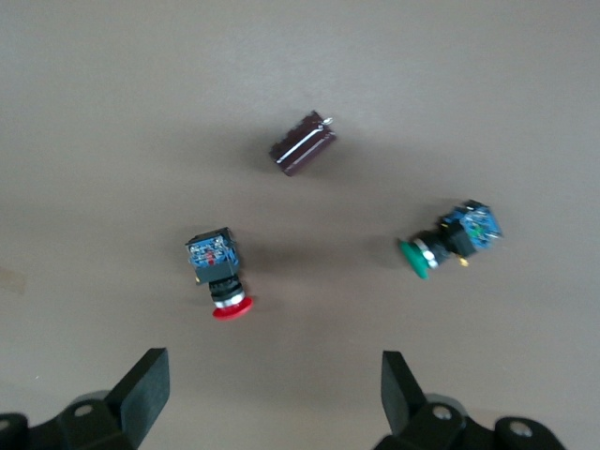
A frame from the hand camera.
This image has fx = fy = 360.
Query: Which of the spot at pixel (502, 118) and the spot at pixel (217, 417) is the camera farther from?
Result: The spot at pixel (217, 417).
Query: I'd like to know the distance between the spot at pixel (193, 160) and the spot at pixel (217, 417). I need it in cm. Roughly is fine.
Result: 28cm.
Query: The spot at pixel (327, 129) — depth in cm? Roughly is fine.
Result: 29cm.
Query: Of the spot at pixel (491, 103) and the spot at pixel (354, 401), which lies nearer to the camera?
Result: The spot at pixel (491, 103).
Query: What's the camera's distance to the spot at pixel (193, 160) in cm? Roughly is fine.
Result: 32cm.
